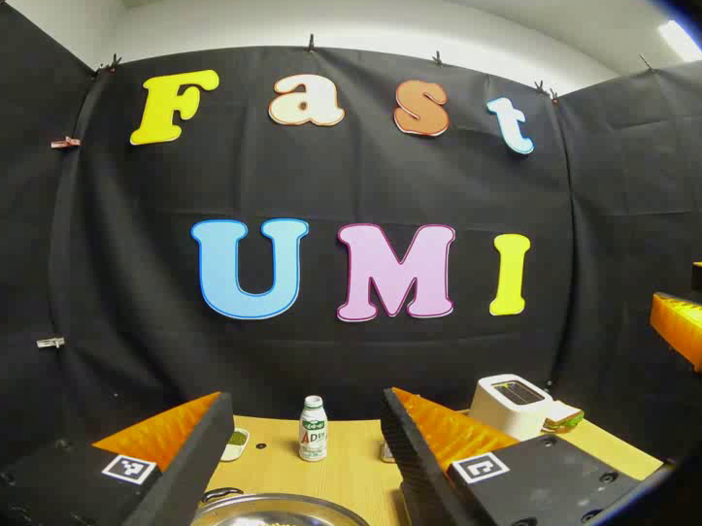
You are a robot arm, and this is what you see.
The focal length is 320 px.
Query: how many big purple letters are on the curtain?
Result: just one
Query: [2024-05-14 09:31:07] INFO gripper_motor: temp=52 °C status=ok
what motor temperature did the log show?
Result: 52 °c
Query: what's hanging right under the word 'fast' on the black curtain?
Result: the letters 'umi'
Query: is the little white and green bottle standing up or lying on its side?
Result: it's standing upright.
Query: Camera distance of the spot @ (509, 404)? Reply in plain English.
Result: It's about 554 mm away.
Query: How far is the bottle @ (313, 429) from me, looking through this camera? Reply in plain English.
Result: Looks like 568 mm.
